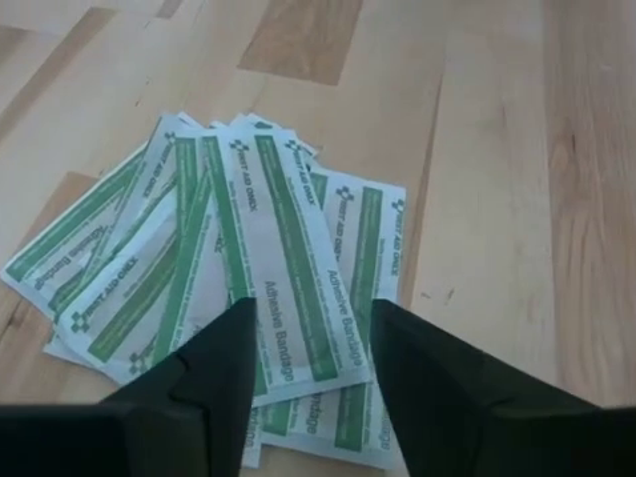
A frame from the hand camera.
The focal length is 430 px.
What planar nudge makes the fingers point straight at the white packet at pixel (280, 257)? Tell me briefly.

Jog 0.9 centimetres left and 0.1 centimetres up.

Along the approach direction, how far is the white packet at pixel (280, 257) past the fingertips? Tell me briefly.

Looks like 3.4 centimetres.

